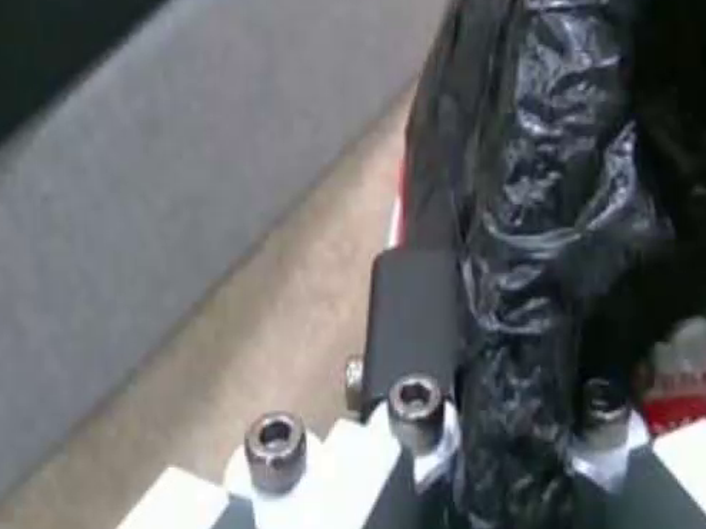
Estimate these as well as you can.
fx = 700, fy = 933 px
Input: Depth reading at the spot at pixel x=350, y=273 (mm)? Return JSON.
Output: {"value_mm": 549}
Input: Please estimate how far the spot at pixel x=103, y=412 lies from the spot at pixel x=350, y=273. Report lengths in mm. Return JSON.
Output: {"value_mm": 192}
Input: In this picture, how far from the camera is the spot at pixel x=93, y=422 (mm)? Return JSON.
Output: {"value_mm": 501}
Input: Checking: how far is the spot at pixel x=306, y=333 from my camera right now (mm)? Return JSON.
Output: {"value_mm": 524}
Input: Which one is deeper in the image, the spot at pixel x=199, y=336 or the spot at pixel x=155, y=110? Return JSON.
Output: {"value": "spot at pixel x=199, y=336"}
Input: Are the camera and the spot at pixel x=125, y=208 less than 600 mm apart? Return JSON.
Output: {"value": true}
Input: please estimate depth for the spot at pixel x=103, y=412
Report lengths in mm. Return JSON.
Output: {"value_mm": 505}
